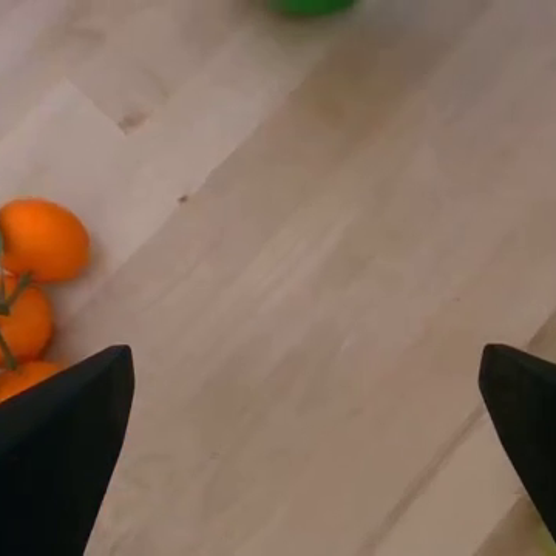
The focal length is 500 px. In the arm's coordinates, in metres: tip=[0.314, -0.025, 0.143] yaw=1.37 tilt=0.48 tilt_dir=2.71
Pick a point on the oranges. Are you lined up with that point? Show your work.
Oranges: at (19, 306)
Where the gripper would land: (245, 354)
Offset right in the image ≈ -0.103 m
Offset up in the image ≈ 0.022 m
Image right, in the arm's axes = (cos(yaw), sin(yaw)) = (cos(1.37), sin(1.37)) = (0.199, 0.980)
Image up, in the arm's axes = (-sin(yaw), cos(yaw)) = (-0.980, 0.199)
Move = offset right · image right + offset up · image up = -0.103 · (0.199, 0.980) + 0.022 · (-0.980, 0.199) = (-0.042, -0.097) m
New position = tip + move = (0.314, -0.025) + (-0.042, -0.097) = (0.272, -0.122) m
Length of the move = √((-0.042)² + (-0.097)²) = 0.106 m
Lined up (within 0.02 m)? 0.106 ≥ 0.02, so no
